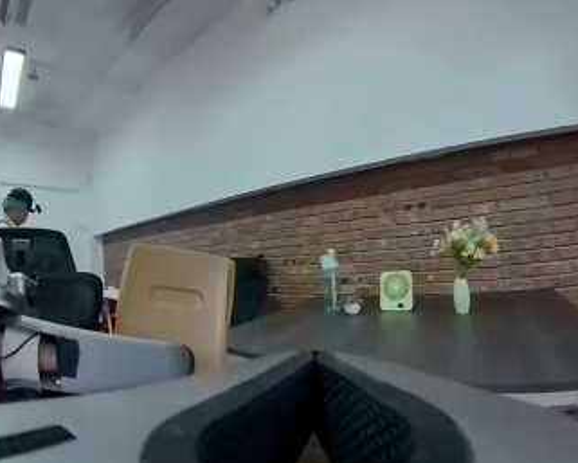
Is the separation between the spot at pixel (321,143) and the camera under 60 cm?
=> no
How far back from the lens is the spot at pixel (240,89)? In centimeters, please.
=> 179 cm
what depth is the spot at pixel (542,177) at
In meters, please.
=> 0.87 m
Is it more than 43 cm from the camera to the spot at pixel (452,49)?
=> yes
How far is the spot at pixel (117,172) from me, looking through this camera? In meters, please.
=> 3.14 m
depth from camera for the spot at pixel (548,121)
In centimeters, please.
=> 75 cm
